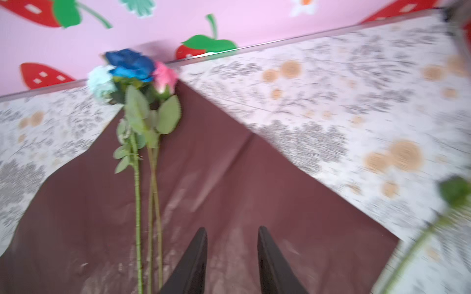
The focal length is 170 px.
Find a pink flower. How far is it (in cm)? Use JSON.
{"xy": [165, 77], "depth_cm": 31.6}
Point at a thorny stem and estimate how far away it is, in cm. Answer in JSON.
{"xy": [136, 183], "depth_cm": 31.0}
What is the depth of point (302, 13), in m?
0.308
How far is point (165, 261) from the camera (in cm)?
27.3
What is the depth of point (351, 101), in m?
0.283
